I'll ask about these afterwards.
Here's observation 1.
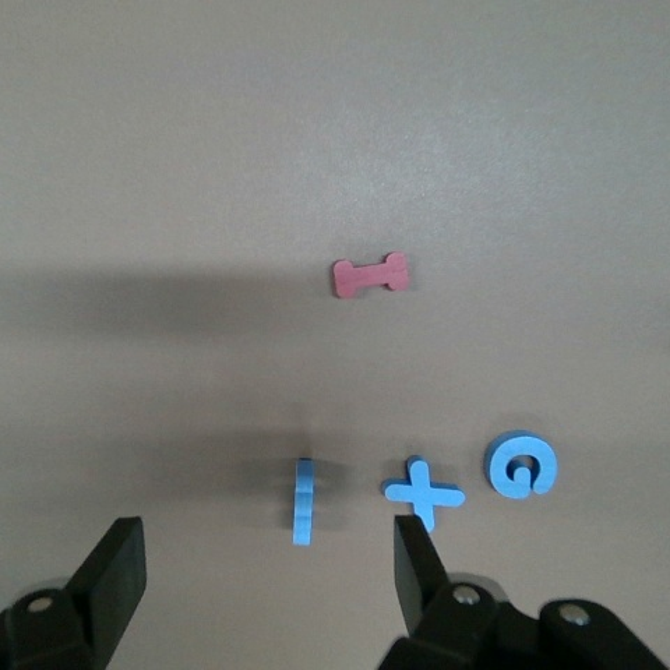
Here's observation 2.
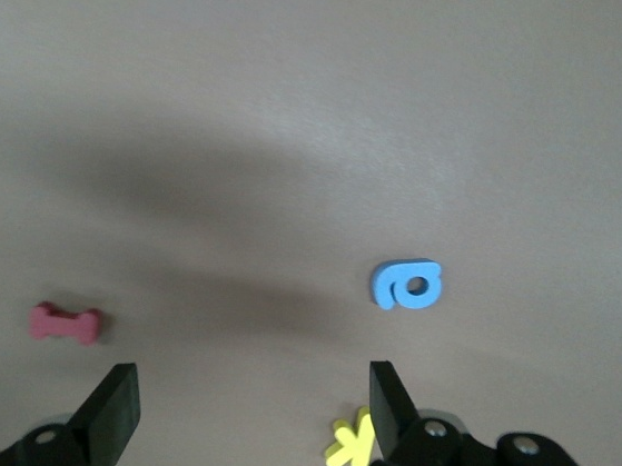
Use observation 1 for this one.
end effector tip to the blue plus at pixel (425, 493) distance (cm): 11.4
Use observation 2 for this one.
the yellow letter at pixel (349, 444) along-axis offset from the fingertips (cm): 5.2
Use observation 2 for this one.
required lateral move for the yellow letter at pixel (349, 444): right
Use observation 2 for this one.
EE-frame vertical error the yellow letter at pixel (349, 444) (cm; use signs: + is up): -6.6
